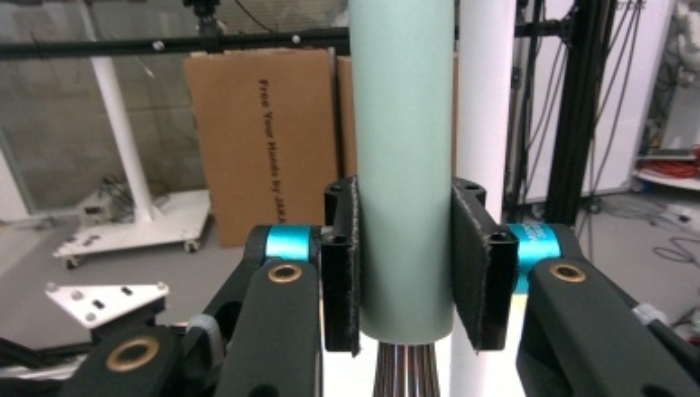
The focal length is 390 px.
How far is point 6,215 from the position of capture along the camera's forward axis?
2.572 metres

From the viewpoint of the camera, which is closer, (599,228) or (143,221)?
(599,228)

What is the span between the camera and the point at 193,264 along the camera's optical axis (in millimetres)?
2048

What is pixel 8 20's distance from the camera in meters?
2.126

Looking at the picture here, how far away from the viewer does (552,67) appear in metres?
1.721

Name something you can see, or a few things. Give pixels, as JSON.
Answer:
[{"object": "pale green handle", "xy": [403, 161]}]

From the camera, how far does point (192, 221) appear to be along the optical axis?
233.6 cm

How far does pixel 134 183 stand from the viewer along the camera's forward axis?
89.94 inches

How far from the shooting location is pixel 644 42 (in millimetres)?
1936

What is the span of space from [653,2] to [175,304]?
2667 mm

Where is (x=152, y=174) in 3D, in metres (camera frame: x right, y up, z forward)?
(-1.373, 0.170, 2.756)

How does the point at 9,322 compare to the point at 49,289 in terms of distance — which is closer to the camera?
the point at 49,289

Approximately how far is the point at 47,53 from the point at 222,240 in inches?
49.92

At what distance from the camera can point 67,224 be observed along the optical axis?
100.69 inches

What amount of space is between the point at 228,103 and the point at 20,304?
51.41 inches

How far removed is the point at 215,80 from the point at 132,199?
1.135 m

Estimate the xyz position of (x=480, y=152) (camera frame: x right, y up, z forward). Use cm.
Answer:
(5.6, 2.0, 16.5)

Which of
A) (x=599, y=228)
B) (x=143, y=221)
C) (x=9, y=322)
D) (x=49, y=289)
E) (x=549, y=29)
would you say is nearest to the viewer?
(x=49, y=289)
